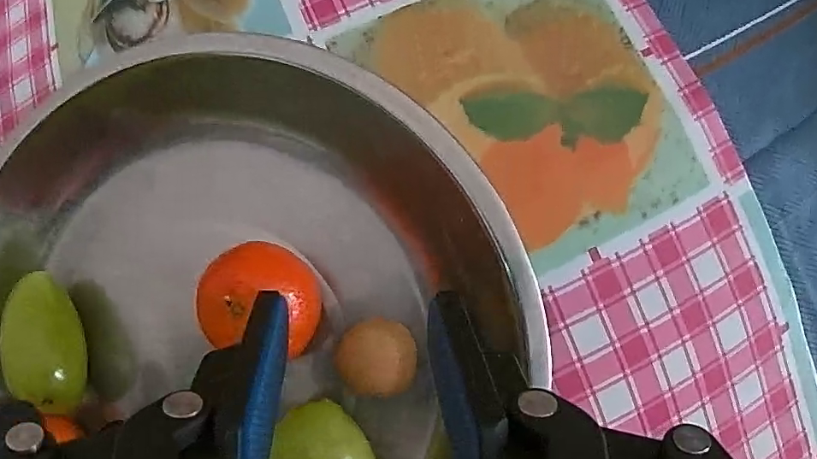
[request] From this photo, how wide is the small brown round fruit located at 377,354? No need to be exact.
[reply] Around 25 mm.
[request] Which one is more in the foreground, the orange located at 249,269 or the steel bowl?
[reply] The orange.
